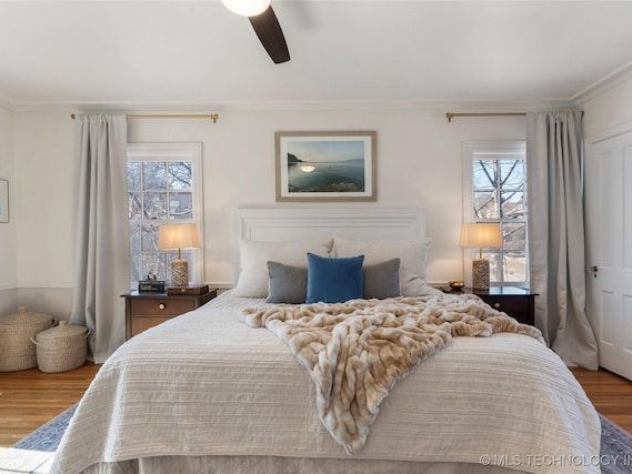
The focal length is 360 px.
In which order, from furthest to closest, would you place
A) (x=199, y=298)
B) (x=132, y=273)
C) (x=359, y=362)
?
1. (x=132, y=273)
2. (x=199, y=298)
3. (x=359, y=362)

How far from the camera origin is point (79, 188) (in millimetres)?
3574

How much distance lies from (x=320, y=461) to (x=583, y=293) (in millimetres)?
2998

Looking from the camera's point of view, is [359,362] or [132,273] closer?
[359,362]

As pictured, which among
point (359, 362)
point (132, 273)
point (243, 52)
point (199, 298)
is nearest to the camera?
point (359, 362)

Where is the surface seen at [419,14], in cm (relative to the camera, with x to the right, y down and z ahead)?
(61, -130, 211)

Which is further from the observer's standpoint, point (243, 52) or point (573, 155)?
point (573, 155)

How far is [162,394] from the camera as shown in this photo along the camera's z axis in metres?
1.54

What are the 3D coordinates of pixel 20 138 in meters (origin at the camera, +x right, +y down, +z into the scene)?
(-2.94, -0.98, 3.72)

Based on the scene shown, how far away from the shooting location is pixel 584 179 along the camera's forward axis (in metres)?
3.31

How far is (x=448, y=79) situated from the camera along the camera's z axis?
2983mm

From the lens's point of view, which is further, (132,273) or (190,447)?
(132,273)

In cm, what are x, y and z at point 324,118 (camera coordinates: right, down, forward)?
(9, -117, 359)

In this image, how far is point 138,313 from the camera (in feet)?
10.2

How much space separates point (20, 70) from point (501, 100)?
4.12 metres

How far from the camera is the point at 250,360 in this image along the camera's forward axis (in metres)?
1.55

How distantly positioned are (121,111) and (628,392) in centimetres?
502

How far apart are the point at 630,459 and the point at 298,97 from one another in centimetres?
345

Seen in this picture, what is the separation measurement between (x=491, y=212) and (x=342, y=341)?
2774 millimetres

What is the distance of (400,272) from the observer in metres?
2.80

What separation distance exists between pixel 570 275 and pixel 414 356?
2.65 metres

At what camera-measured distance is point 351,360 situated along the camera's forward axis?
144 cm

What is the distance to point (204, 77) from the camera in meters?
2.99
